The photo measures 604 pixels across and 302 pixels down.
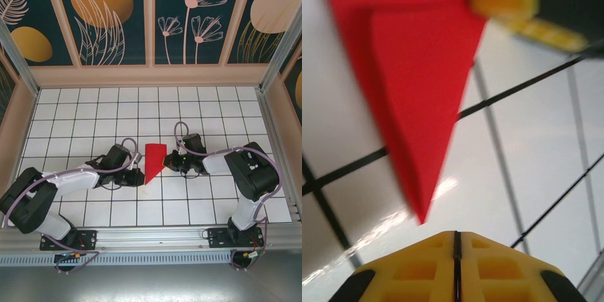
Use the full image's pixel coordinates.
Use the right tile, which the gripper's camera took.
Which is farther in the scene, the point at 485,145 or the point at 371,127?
the point at 485,145

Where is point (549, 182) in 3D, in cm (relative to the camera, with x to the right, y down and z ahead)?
(7.5, 2.5, 19.3)

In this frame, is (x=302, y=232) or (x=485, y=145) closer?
(x=302, y=232)

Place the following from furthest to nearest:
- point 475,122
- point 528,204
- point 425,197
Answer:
point 528,204, point 475,122, point 425,197

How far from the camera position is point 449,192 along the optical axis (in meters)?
0.137

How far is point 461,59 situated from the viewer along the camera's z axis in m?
0.131

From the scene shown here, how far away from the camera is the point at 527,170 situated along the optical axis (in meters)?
0.176

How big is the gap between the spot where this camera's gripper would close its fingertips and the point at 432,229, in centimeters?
4.1

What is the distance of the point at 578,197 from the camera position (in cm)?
22.4

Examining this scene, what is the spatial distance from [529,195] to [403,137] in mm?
110

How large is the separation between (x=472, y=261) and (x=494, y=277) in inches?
0.41

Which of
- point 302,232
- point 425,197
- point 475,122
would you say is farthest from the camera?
point 475,122

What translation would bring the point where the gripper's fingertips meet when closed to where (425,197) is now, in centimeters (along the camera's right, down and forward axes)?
(-1.5, -1.2, 2.8)

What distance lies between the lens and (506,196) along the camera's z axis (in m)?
0.164

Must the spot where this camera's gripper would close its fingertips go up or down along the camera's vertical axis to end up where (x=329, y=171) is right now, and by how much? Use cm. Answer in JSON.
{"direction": "up", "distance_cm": 2.6}

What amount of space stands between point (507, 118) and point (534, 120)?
2.9 cm

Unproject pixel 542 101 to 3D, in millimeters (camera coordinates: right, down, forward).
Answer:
(66, -37, 182)

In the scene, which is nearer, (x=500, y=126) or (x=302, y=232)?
(x=302, y=232)

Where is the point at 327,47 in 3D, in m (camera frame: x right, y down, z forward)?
(-0.049, -0.040, 0.097)

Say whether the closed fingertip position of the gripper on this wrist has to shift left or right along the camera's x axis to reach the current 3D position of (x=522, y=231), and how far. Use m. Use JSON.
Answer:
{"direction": "right", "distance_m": 0.047}

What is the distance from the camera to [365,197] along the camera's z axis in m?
0.109

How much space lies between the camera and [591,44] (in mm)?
118

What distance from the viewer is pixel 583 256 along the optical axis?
0.236 metres

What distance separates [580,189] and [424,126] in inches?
6.85

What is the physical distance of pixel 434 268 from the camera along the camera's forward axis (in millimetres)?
70

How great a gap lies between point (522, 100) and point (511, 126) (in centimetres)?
2.0

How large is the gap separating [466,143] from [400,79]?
0.052 meters
